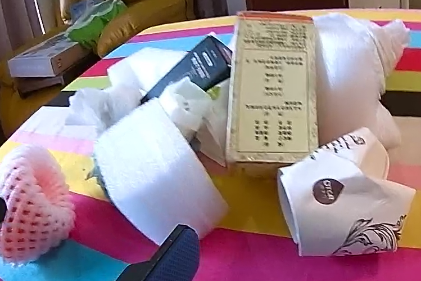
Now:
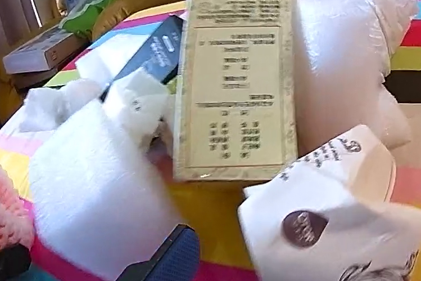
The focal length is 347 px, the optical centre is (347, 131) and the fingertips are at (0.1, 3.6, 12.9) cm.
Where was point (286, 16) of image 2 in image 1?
[311, 44]
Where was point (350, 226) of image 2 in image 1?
[359, 191]
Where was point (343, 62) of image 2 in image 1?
[351, 82]
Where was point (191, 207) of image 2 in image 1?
[228, 189]
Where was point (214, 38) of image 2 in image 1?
[257, 57]
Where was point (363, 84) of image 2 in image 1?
[365, 99]
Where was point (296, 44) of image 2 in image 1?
[318, 66]
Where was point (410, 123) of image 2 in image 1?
[400, 131]
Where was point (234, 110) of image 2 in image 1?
[273, 112]
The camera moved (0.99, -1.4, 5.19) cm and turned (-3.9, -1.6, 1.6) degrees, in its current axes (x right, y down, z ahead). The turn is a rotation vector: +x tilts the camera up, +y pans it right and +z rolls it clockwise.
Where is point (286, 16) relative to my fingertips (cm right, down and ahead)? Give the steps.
In image 1: (311, 44)
Lens distortion: too large to triangulate
Estimated depth ~ 15.2 cm
Right of the camera ~ -2.8 cm
Down from the camera ~ -5.3 cm
Offset = (right, down, depth) - fingertips = (-2.8, -5.3, 15.2) - (0.1, 3.6, 12.9) = (-2.9, -8.9, 2.3) cm
Would closing now pinch that exact spot? no
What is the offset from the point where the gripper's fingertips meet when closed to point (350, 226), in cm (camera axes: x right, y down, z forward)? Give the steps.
In image 1: (359, 191)
Lens distortion: small
Without the rotation = (359, 191) rotated by (3.9, 1.6, -1.6) degrees = (370, 167)
Shift in y = 167 - 226 = -59 px
Pixels from centre = 167 - 131 = 36 px
Depth = (focal length * move down - pixels from centre * move ahead) / shift = (347 * (-1.4) - 36 * 5.19) / (-59) = (-485.8 - 186.84) / (-59) = -672.64 / (-59) = 11.4 cm
Right of the camera = (x - centre x) * depth / focal length = (350 - 347) * 11.4 / 347 = 0.1 cm
Down from the camera = (y - centre y) * depth / focal length = (226 - 131) * 11.4 / 347 = 3.1 cm
Offset = (right, down, depth) - fingertips = (0.1, 3.1, 11.4) - (0.1, 3.6, 12.9) = (0.0, -0.5, -1.5) cm
Would closing now pinch that exact spot? yes
